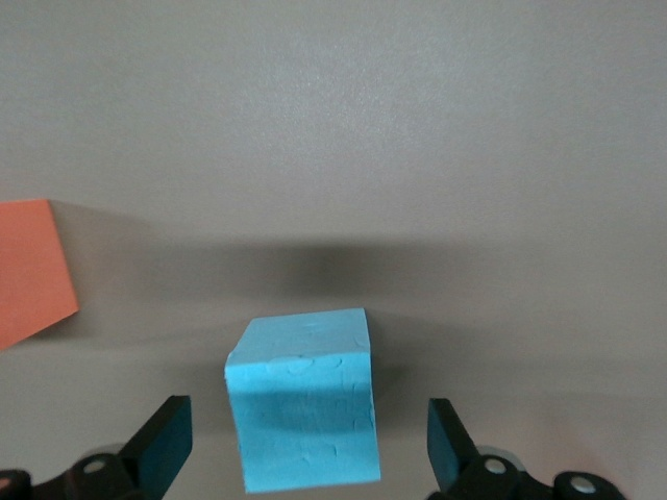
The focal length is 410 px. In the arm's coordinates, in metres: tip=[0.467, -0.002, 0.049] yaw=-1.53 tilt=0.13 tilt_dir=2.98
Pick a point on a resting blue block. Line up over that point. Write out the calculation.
Resting blue block: at (297, 370)
Where the gripper would land: (311, 407)
Error right in the image: about -0.004 m
Error up in the image: about 0.019 m
Image right, in the arm's axes = (cos(yaw), sin(yaw)) = (cos(-1.53), sin(-1.53)) = (0.041, -0.999)
Image up, in the arm's axes = (-sin(yaw), cos(yaw)) = (0.999, 0.041)
Move = error right * image right + error up * image up = -0.004 * (0.041, -0.999) + 0.019 * (0.999, 0.041) = (0.019, 0.005) m
Goal = tip + move = (0.467, -0.002) + (0.019, 0.005) = (0.486, 0.003) m
Distance to move = sqrt(0.019^2 + 0.005^2) = 0.01965 m
Already lined up (within 0.02 m)? 0.01965 < 0.02, so yes
